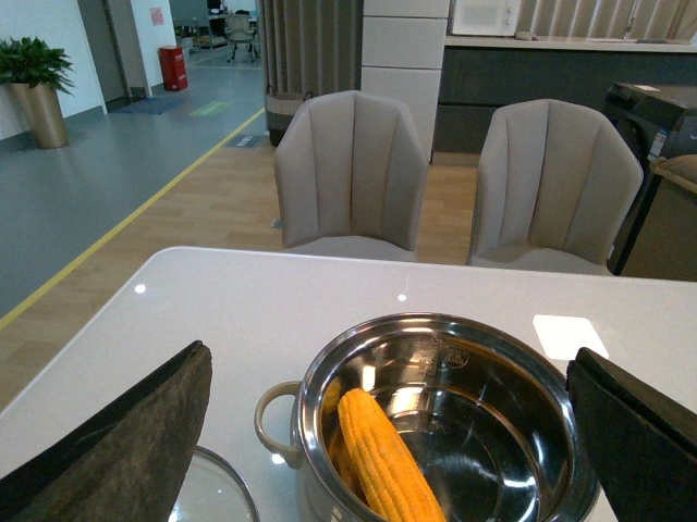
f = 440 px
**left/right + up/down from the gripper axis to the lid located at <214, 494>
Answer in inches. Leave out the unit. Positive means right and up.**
(-5.5, -13.3)

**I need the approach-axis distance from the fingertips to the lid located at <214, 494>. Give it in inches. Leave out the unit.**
7.0

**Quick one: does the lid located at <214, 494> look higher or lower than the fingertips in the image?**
lower

